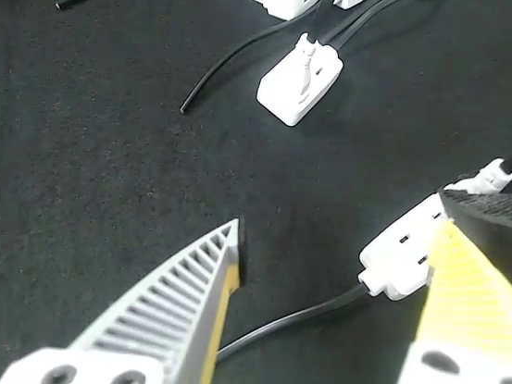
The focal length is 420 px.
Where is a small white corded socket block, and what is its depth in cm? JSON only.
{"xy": [303, 78], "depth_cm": 22.6}
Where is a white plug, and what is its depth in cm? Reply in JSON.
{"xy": [395, 263], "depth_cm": 19.0}
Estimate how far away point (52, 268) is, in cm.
20.8
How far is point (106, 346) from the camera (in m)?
0.079
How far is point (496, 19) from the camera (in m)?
0.289
